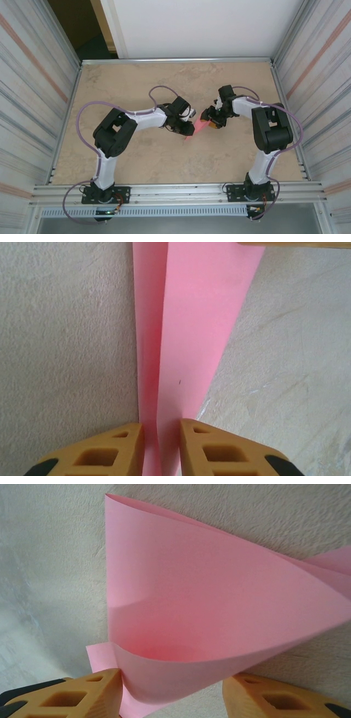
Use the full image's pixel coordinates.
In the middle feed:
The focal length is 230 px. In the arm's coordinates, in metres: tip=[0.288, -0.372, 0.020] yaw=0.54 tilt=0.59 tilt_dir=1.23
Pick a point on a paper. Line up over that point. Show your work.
Paper: at (195, 310)
Spot straight below the gripper: (158, 429)
Offset right in the image ~ 0.012 m
Offset up in the image ~ 0.048 m
Image right, in the arm's axes = (cos(yaw), sin(yaw)) = (cos(0.54), sin(0.54)) = (0.858, 0.514)
Image up, in the arm's axes = (-sin(yaw), cos(yaw)) = (-0.514, 0.858)
Move = offset right * image right + offset up * image up = 0.012 * (0.858, 0.514) + 0.048 * (-0.514, 0.858) = (-0.014, 0.047) m
Goal = tip + move = (0.288, -0.372) + (-0.014, 0.047) = (0.274, -0.325) m
Length of the move = sqrt((-0.014)**2 + 0.047**2) = 0.049 m
Lined up already (within 0.02 m)? 0.049 >= 0.02, so no
